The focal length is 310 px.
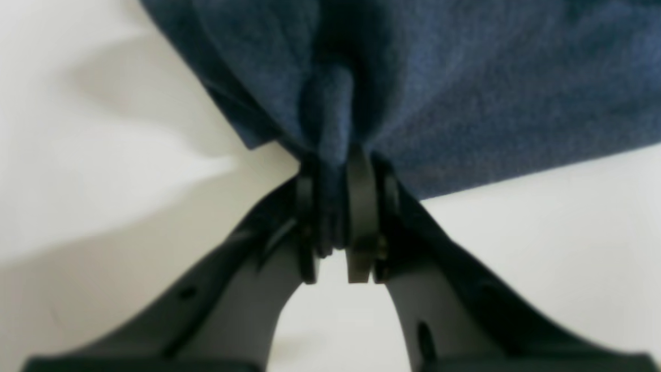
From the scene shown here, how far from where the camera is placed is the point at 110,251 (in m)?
0.132

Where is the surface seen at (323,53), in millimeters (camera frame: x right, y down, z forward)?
(-2, -47, 109)

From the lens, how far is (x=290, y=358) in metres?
0.136

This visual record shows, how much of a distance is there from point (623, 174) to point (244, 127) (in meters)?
0.150

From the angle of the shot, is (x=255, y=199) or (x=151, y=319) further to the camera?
(x=255, y=199)

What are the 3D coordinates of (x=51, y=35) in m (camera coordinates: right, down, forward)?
(-0.103, -0.056, 0.117)

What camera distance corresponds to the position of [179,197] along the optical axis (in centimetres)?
12.6

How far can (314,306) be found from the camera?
131 mm

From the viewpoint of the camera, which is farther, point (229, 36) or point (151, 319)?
point (229, 36)

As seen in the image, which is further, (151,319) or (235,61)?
(235,61)

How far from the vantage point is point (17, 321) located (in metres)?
0.143

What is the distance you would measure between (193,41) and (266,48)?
2.6 centimetres

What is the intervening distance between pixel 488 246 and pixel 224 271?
10.6 centimetres

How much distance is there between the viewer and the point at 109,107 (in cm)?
12.1

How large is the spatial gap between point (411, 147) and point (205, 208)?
0.085m

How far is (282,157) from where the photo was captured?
0.393ft

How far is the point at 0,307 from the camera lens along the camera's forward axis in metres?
0.143

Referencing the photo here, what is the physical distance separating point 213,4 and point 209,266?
87 millimetres

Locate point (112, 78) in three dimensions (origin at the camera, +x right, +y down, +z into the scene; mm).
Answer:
(-82, -40, 118)

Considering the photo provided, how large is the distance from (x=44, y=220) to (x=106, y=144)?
0.045 meters

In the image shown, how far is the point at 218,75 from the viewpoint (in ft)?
0.363
